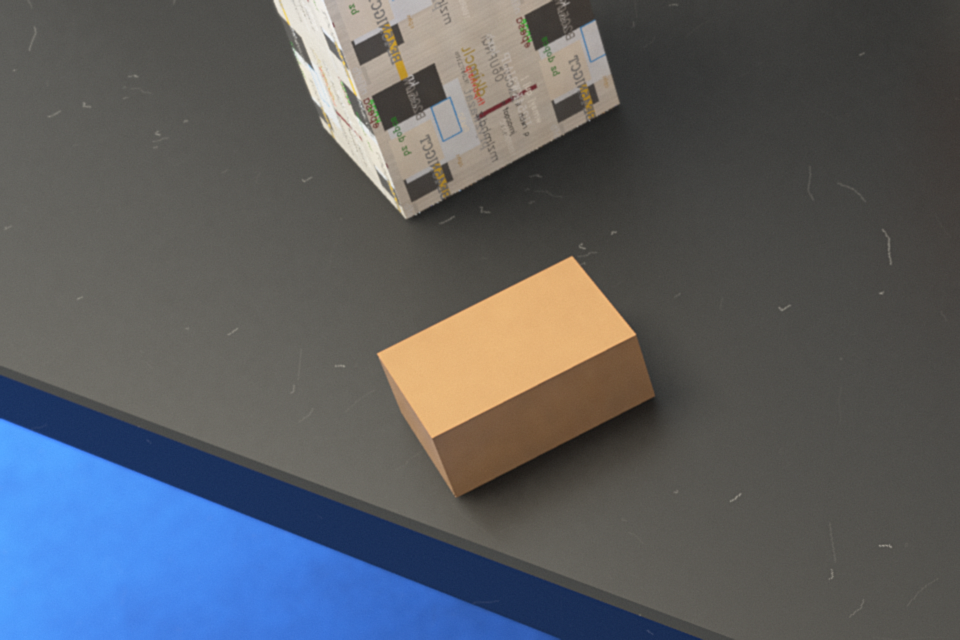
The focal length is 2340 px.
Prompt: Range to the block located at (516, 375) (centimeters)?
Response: about 63.4 cm

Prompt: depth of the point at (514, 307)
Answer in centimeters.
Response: about 65.5 cm

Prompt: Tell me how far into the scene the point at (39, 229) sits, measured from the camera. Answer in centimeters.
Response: about 79.0 cm

